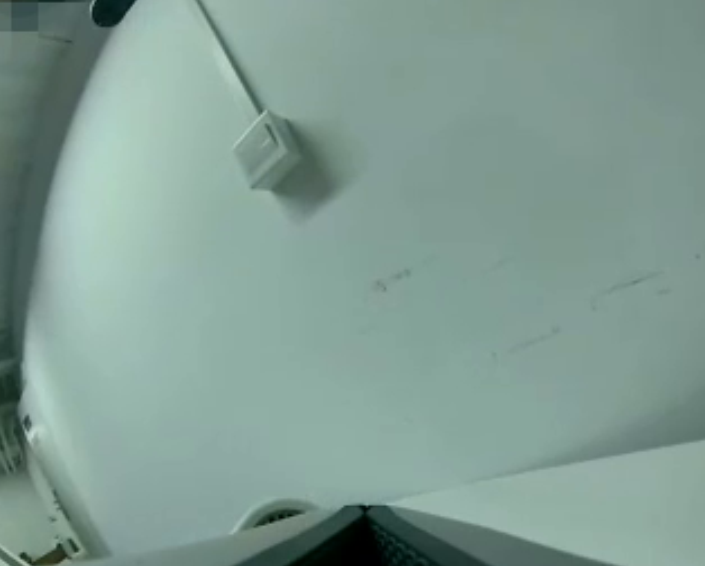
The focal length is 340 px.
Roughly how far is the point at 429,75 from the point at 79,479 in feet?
9.332

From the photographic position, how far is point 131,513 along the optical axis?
3.849ft

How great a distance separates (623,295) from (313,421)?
1.534 ft

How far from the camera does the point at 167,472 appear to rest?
0.860 metres

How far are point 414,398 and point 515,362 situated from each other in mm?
141

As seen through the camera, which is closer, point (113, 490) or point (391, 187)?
point (391, 187)

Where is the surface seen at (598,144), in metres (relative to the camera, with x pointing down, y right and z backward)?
(-0.152, 0.246, -0.298)

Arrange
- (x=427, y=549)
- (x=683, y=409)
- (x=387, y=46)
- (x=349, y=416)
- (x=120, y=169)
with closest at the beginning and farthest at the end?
1. (x=427, y=549)
2. (x=683, y=409)
3. (x=387, y=46)
4. (x=349, y=416)
5. (x=120, y=169)

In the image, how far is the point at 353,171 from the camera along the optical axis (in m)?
0.450

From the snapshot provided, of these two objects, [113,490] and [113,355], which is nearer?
[113,355]

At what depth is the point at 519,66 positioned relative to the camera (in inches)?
13.10

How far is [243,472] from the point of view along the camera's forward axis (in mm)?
641

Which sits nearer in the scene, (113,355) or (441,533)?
(441,533)

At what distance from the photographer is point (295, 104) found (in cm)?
49.1

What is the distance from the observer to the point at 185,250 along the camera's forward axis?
2.167 ft

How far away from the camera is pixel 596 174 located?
0.990ft

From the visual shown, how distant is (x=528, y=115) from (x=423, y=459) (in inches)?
17.55

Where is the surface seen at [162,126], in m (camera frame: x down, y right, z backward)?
(-0.347, -0.405, -0.679)

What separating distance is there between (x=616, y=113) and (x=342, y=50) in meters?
0.351

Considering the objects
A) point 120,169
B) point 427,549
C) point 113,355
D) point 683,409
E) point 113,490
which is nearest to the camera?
point 427,549

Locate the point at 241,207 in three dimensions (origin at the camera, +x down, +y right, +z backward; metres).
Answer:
(-0.128, -0.184, -0.564)

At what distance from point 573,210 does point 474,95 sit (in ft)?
0.556

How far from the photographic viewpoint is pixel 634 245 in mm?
284
